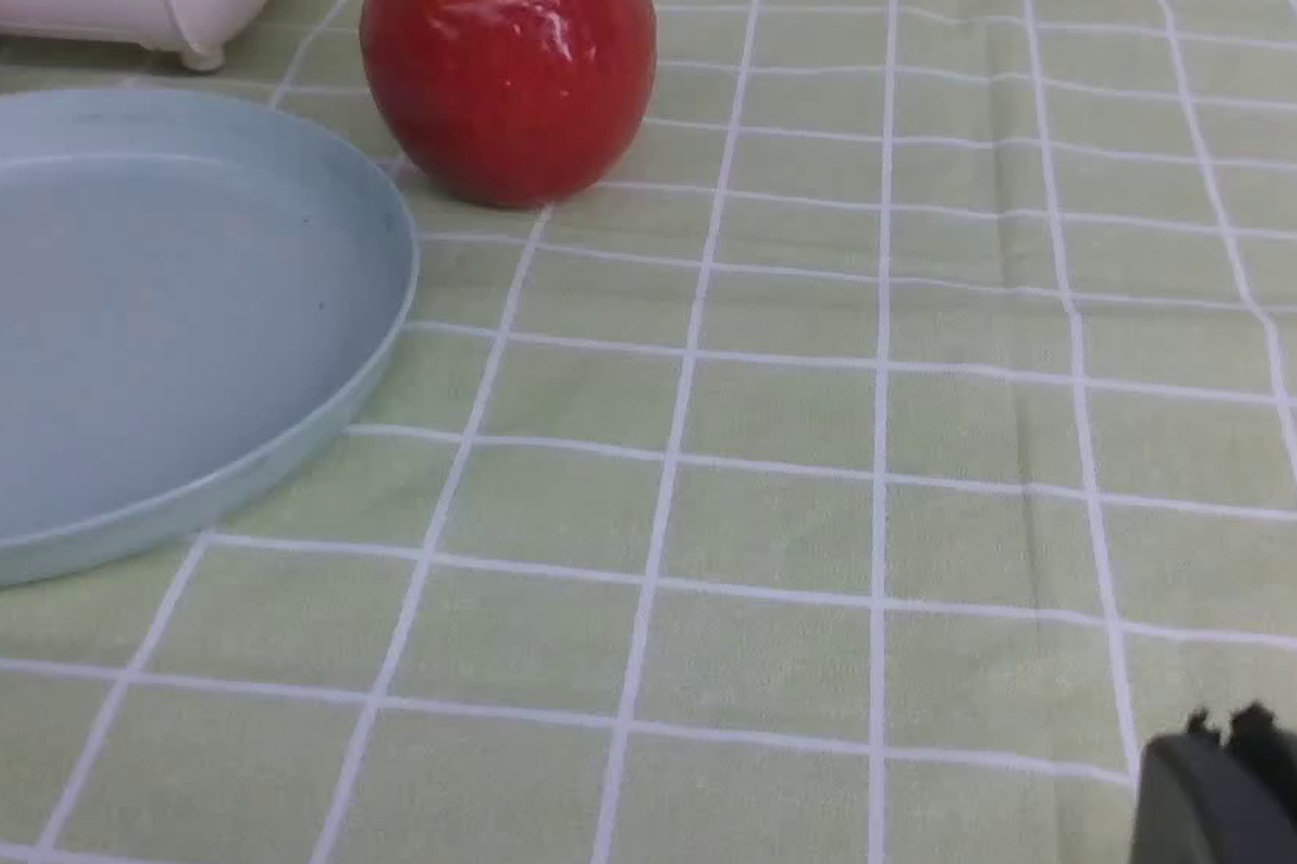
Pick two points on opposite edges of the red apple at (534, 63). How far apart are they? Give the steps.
Actual span ~ 7.7 cm
Edges: (364, 63), (656, 63)
Span in the image = 656 - 364 = 292 px
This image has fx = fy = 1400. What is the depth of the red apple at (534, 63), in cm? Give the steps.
Distance from the camera = focal length * actual span / span in the image = 1400 * 7.7 / 292 = 36.9 cm
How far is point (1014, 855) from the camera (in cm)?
24.3
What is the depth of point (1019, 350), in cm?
35.0
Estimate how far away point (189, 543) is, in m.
0.298
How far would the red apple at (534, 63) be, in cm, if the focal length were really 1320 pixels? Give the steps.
Distance from the camera = focal length * actual span / span in the image = 1320 * 7.7 / 292 = 34.8 cm
